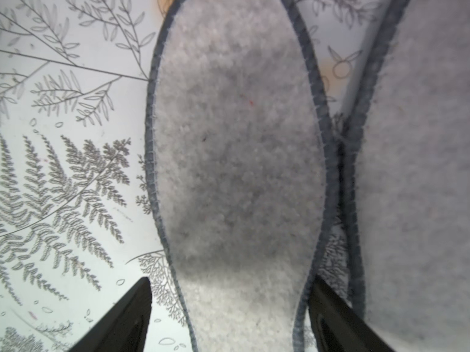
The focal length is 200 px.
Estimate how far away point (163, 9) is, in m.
0.08
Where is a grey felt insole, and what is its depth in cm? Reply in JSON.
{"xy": [237, 162], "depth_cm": 8.5}
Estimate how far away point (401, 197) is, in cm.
8.0
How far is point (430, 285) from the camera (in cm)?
8.4
